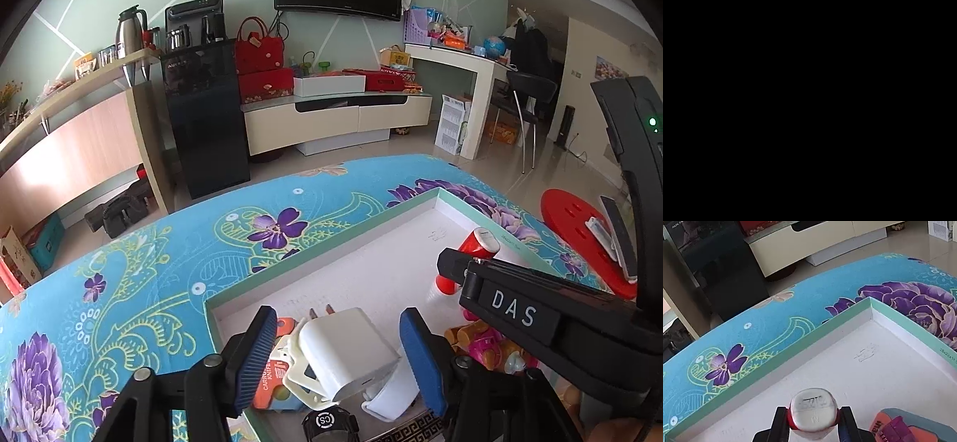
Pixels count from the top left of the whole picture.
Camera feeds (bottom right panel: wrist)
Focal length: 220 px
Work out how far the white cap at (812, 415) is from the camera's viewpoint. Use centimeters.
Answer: ~9.7 cm
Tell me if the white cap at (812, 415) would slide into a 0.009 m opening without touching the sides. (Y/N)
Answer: N
